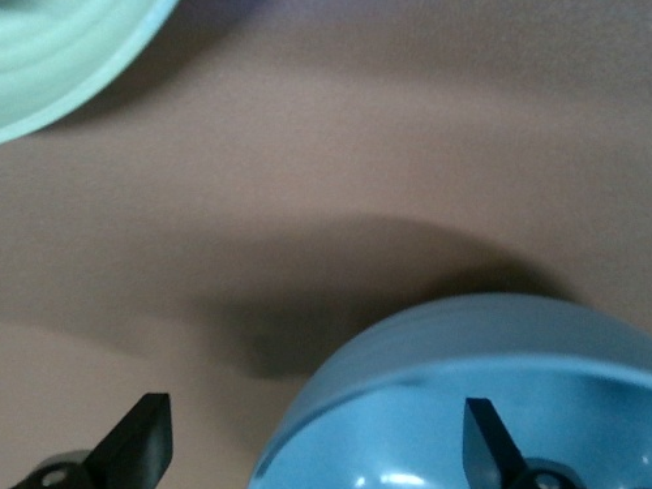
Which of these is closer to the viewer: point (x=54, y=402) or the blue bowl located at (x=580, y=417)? The blue bowl located at (x=580, y=417) is closest.
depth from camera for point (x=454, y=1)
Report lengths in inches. Estimated at 4.6 in.
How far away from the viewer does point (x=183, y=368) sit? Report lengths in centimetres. I'd estimate 19.0 cm.
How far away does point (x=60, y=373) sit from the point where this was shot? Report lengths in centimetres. 20.0 cm from the camera.
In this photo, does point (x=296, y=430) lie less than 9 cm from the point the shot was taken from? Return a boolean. False
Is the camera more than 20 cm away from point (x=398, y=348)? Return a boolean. False
